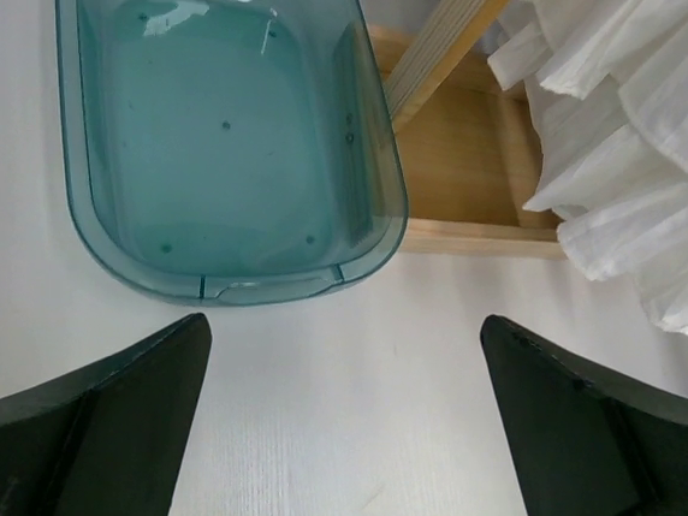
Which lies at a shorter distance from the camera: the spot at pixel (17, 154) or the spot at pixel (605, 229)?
The spot at pixel (605, 229)
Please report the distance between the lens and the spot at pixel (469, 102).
57.8 cm
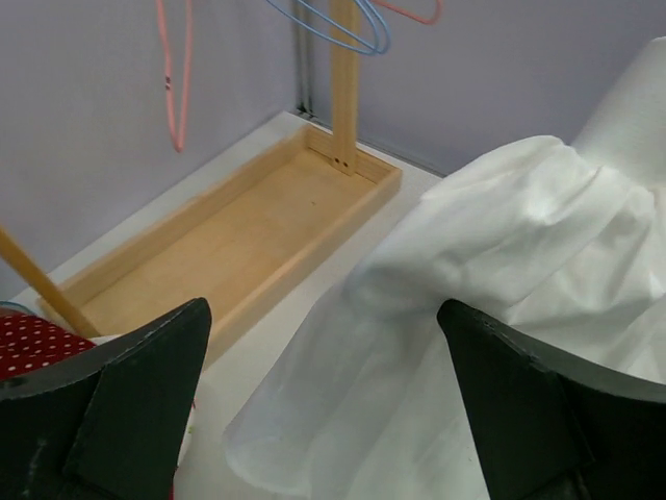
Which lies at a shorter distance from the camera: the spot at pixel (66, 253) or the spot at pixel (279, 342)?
The spot at pixel (279, 342)
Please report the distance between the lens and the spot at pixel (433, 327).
15.0 cm
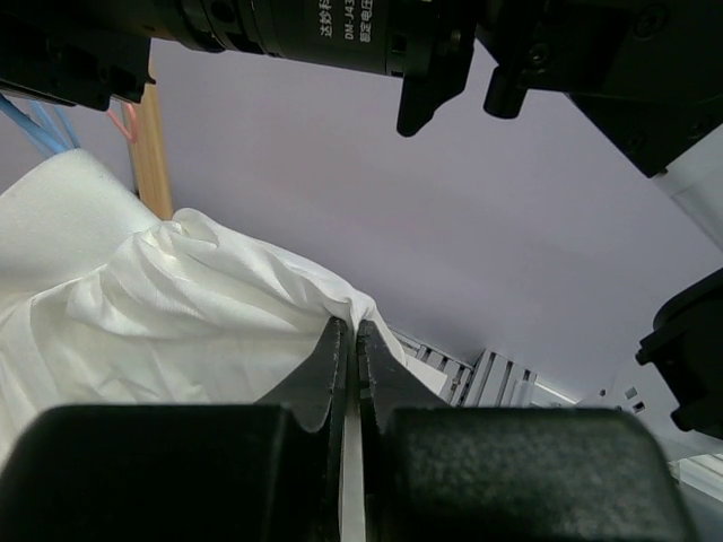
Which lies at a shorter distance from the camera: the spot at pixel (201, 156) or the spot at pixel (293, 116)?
The spot at pixel (293, 116)
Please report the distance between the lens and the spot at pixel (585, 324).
62.2 cm
